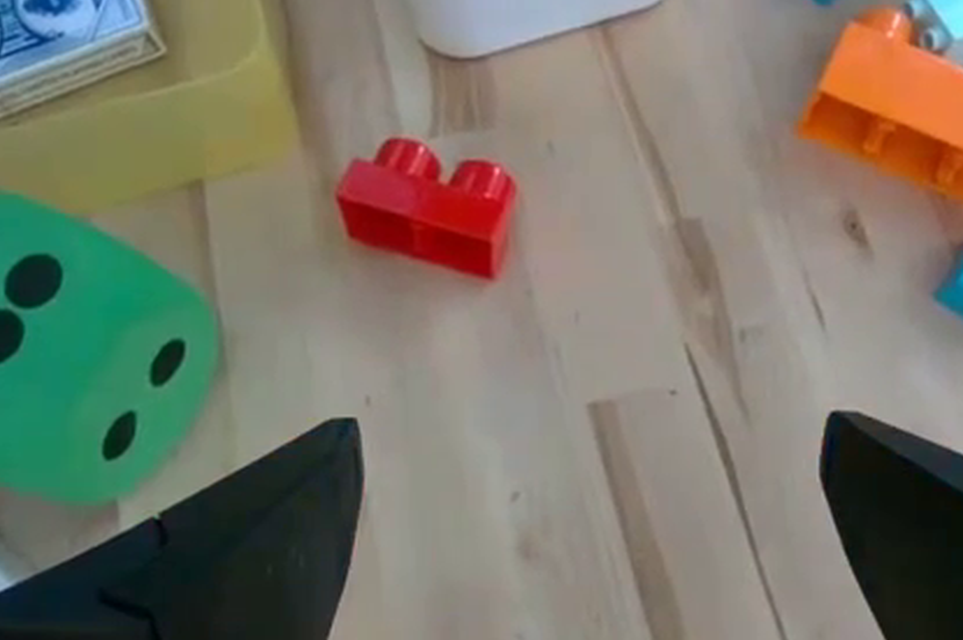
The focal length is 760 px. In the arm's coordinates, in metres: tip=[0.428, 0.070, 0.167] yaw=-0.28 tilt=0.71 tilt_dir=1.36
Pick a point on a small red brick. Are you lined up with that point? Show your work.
Small red brick: at (425, 205)
Spot straight below the gripper: (598, 543)
Offset right in the picture ≈ -0.061 m
Offset up in the picture ≈ 0.117 m
Picture right, in the arm's axes = (cos(yaw), sin(yaw)) = (cos(-0.28), sin(-0.28)) = (0.961, -0.276)
Picture up, in the arm's axes = (-sin(yaw), cos(yaw)) = (0.276, 0.961)
Move = offset right × picture right + offset up × picture up = -0.061 × (0.961, -0.276) + 0.117 × (0.276, 0.961) = (-0.026, 0.129) m
Goal = tip + move = (0.428, 0.070) + (-0.026, 0.129) = (0.402, 0.199) m
Distance to move = √((-0.026)² + 0.129²) = 0.132 m
Lined up (within 0.02 m)? 0.132 ≥ 0.02, so no
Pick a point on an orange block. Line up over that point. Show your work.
Orange block: at (931, 112)
Spot straight below the gripper: (598, 543)
Offset right in the picture ≈ 0.133 m
Offset up in the picture ≈ 0.159 m
Picture right, in the arm's axes = (cos(yaw), sin(yaw)) = (cos(-0.28), sin(-0.28)) = (0.961, -0.276)
Picture up, in the arm's axes = (-sin(yaw), cos(yaw)) = (0.276, 0.961)
Move = offset right × picture right + offset up × picture up = 0.133 × (0.961, -0.276) + 0.159 × (0.276, 0.961) = (0.172, 0.116) m
Goal = tip + move = (0.428, 0.070) + (0.172, 0.116) = (0.600, 0.186) m
Distance to move = √(0.172² + 0.116²) = 0.207 m
Lined up already (within 0.02 m)? 0.207 ≥ 0.02, so no
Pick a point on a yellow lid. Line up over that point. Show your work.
Yellow lid: at (230, 89)
Spot straight below the gripper: (598, 543)
Offset right in the picture ≈ -0.126 m
Offset up in the picture ≈ 0.150 m
Picture right, in the arm's axes = (cos(yaw), sin(yaw)) = (cos(-0.28), sin(-0.28)) = (0.961, -0.276)
Picture up, in the arm's axes = (-sin(yaw), cos(yaw)) = (0.276, 0.961)
Move = offset right × picture right + offset up × picture up = -0.126 × (0.961, -0.276) + 0.150 × (0.276, 0.961) = (-0.080, 0.179) m
Goal = tip + move = (0.428, 0.070) + (-0.080, 0.179) = (0.348, 0.249) m
Distance to move = √((-0.080)² + 0.179²) = 0.196 m
Lined up already (within 0.02 m)? 0.196 ≥ 0.02, so no
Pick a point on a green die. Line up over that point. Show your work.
Green die: at (15, 344)
Spot straight below the gripper: (598, 543)
Offset right in the picture ≈ -0.166 m
Offset up in the picture ≈ 0.048 m
Picture right, in the arm's axes = (cos(yaw), sin(yaw)) = (cos(-0.28), sin(-0.28)) = (0.961, -0.276)
Picture up, in the arm's axes = (-sin(yaw), cos(yaw)) = (0.276, 0.961)
Move = offset right × picture right + offset up × picture up = -0.166 × (0.961, -0.276) + 0.048 × (0.276, 0.961) = (-0.146, 0.092) m
Goal = tip + move = (0.428, 0.070) + (-0.146, 0.092) = (0.282, 0.162) m
Distance to move = √((-0.146)² + 0.092²) = 0.173 m
Lined up already (within 0.02 m)? 0.173 ≥ 0.02, so no
